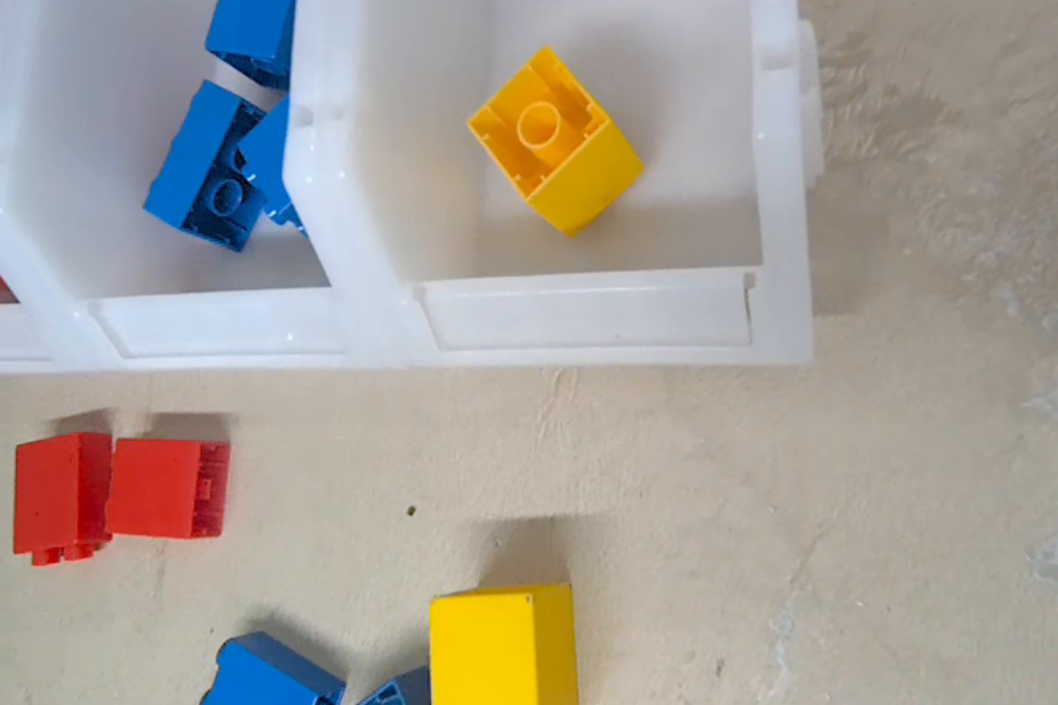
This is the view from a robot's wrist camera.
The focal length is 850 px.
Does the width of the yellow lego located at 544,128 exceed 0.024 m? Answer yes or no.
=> Yes
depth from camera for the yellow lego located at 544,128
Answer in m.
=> 0.246 m
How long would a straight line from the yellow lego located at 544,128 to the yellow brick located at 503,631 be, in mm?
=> 132 mm
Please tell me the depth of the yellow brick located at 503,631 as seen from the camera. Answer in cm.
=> 23.1 cm
